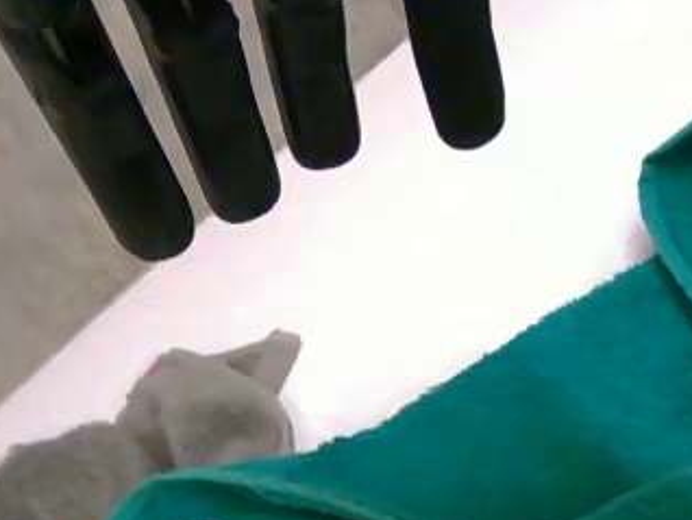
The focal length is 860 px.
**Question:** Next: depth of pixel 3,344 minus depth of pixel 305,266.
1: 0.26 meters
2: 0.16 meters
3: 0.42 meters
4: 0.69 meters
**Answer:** 2

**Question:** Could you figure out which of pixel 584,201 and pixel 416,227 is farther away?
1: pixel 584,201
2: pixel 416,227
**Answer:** 2

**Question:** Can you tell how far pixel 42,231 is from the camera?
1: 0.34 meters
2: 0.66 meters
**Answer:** 2

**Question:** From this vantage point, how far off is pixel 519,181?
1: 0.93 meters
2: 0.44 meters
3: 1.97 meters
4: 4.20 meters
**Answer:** 2

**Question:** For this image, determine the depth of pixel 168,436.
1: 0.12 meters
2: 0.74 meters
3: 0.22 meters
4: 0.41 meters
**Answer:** 4

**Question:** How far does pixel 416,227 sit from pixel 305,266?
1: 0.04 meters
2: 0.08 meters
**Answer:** 2

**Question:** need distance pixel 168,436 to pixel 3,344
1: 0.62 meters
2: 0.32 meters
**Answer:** 2

